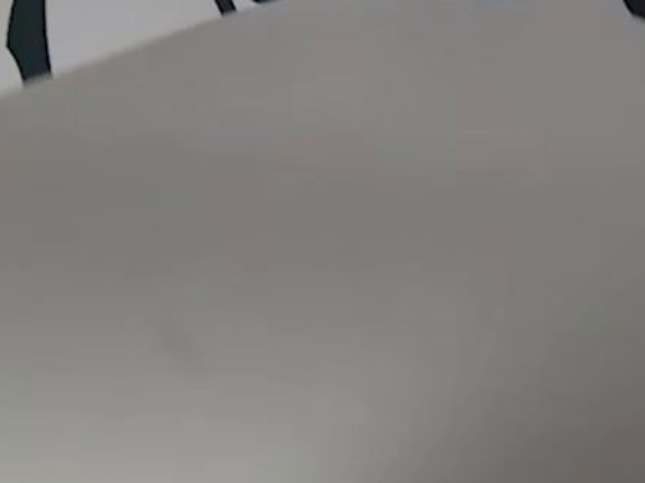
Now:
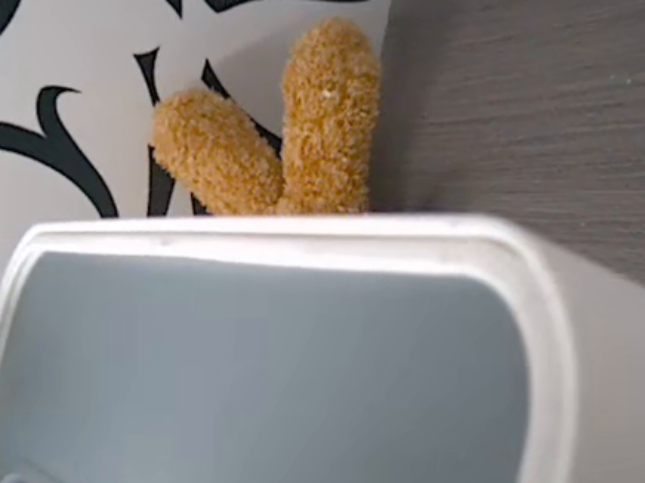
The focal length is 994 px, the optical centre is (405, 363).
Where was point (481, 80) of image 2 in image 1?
out of view
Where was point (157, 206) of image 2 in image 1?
hidden
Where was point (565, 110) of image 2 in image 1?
out of view
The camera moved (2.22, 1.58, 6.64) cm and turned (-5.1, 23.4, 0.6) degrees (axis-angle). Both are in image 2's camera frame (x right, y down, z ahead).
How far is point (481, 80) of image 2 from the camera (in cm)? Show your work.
Same point in image 1: out of view, so can't triangulate
Depth ≈ 72.1 cm
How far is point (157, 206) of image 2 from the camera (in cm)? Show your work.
Same point in image 1: hidden, so can't triangulate
Depth ≈ 79.6 cm
